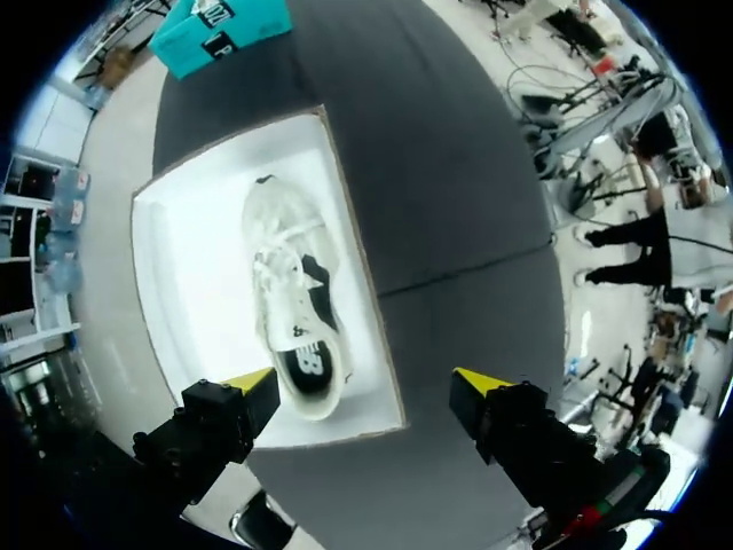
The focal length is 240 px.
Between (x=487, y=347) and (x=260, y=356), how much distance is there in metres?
0.36

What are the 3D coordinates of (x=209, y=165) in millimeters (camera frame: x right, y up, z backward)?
(-209, 153, -244)

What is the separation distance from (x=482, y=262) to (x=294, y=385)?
31.3 centimetres

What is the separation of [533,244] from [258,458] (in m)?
0.64

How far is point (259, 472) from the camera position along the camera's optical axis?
0.34m

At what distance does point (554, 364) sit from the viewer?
370mm

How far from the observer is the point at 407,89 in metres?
0.32

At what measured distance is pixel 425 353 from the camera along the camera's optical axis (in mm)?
342

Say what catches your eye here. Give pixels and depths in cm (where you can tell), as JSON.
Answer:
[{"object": "teal box", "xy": [219, 28]}, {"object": "sneaker", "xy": [292, 298], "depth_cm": 23.2}]

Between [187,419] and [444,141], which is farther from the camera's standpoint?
[444,141]

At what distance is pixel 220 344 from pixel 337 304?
197 mm

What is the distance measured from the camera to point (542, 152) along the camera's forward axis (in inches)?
33.99

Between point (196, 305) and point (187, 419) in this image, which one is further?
point (196, 305)

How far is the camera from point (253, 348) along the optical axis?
0.32 m

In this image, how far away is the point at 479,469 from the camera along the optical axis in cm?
37.2

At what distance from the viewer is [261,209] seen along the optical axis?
0.25 m

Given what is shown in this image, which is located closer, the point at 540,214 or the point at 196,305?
the point at 196,305

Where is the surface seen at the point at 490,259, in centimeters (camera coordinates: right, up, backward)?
(19.4, 3.3, -34.3)
